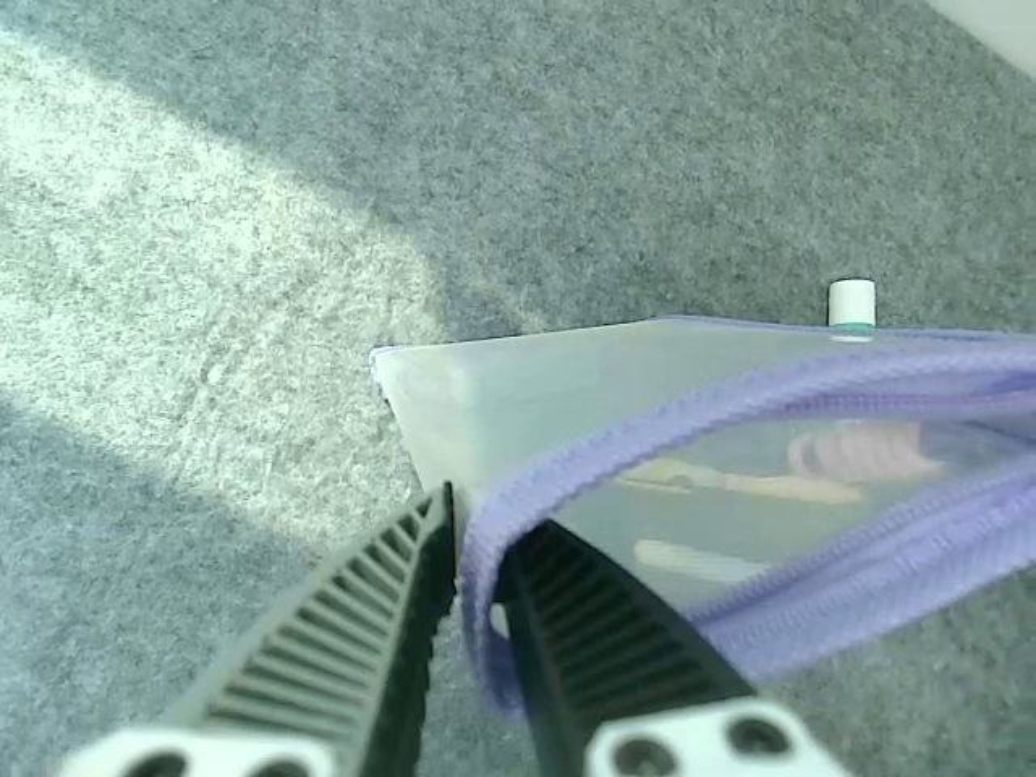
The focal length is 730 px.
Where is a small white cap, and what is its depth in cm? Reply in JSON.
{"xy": [850, 308], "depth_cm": 33.8}
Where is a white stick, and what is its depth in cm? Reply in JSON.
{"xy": [704, 564], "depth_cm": 29.3}
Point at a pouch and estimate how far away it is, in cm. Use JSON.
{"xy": [533, 405], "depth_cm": 27.9}
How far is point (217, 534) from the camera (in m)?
0.28
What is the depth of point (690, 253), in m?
0.34
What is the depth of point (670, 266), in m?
0.34
